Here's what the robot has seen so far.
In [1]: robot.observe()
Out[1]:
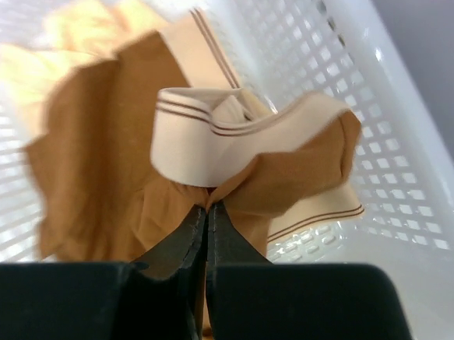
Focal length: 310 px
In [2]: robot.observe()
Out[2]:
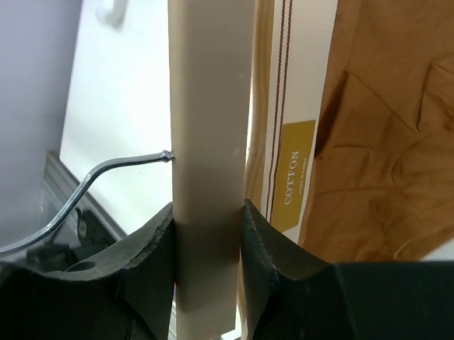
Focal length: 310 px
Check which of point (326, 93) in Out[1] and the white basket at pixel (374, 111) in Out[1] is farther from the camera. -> Farther: point (326, 93) in Out[1]
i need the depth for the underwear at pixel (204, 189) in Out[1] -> Depth: 14.1 cm.
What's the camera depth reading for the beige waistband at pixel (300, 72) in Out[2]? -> It's 15.0 cm away.
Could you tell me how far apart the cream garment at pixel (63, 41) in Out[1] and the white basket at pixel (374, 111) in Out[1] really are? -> 22.3 cm or so.
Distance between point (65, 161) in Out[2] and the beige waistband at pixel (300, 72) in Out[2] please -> 58.7 cm or so.
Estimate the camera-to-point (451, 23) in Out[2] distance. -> About 19.2 cm.
